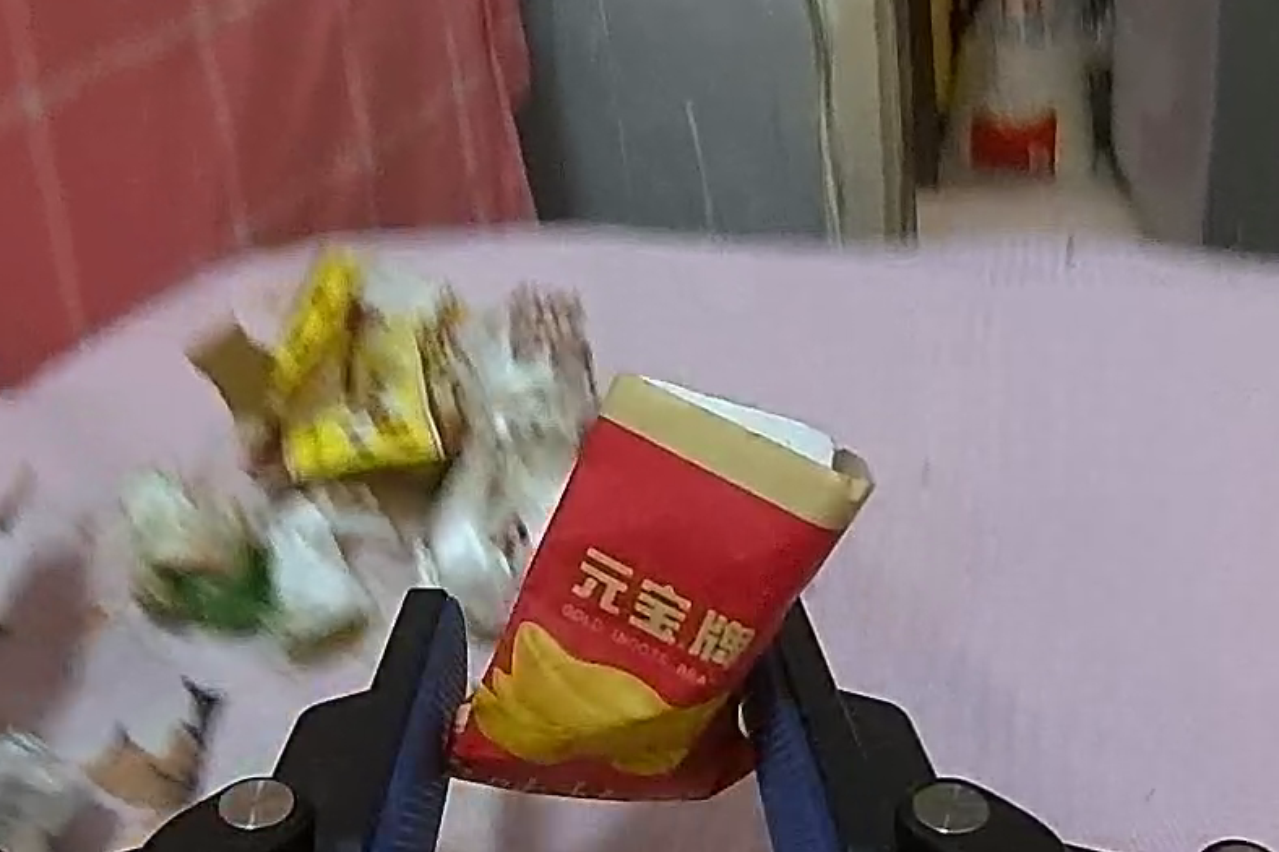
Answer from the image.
### What distance separates the red chip packet from the camera? No need to be exact.
9 centimetres

### width of the red chip packet? No need to be exact.
2 centimetres

